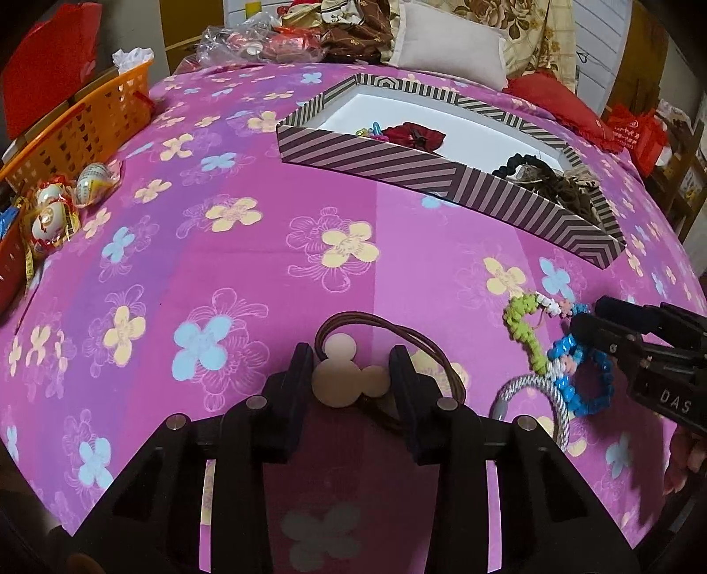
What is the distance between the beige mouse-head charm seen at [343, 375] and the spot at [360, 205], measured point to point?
roughly 12.4 centimetres
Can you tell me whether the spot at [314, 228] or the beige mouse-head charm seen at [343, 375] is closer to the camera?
the beige mouse-head charm seen at [343, 375]
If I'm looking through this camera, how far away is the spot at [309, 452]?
roughly 10.4 centimetres
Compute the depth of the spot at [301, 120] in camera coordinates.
roughly 21.7 centimetres
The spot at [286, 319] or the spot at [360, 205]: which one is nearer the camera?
the spot at [286, 319]
